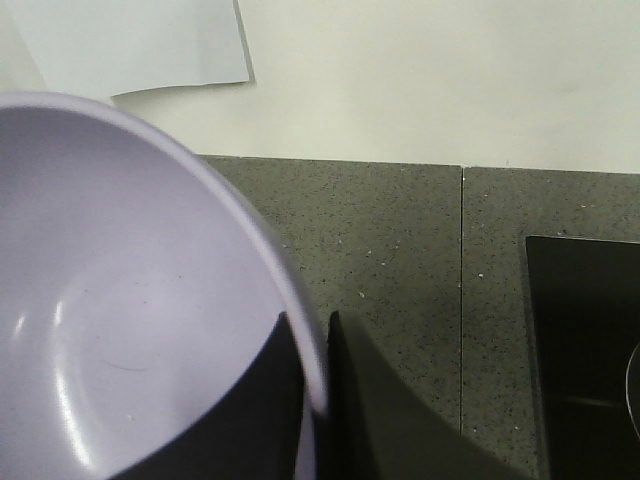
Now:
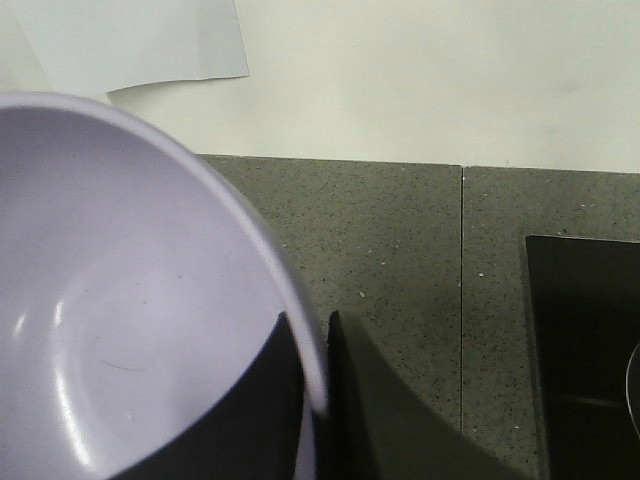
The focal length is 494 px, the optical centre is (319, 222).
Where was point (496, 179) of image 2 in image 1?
[496, 180]
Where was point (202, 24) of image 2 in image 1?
[202, 25]
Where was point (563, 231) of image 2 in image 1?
[563, 232]
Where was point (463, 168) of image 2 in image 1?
[463, 169]
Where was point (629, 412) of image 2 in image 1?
[629, 413]
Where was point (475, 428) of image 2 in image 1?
[475, 428]
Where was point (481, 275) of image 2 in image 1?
[481, 275]
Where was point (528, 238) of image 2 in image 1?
[528, 239]
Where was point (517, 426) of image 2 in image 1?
[517, 427]
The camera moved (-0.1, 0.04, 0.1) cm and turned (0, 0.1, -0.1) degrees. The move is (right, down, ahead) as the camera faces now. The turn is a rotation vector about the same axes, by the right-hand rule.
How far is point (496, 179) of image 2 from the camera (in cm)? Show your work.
Same point in image 1: (496, 180)
Lens distortion: small
Corrected for the turn = (496, 180) rotated by (0, -0.1, 0.1) degrees = (495, 180)
Disparity in x = 495 - 496 = -1 px, too small to triangulate
Estimated depth ≈ 55.2 cm
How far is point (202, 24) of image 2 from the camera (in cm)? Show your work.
Same point in image 1: (202, 25)
Lens distortion: small
Corrected for the turn = (202, 25) rotated by (0, -0.1, 0.1) degrees = (201, 25)
Disparity in x = 201 - 202 = -1 px, too small to triangulate
Estimated depth ≈ 49.7 cm
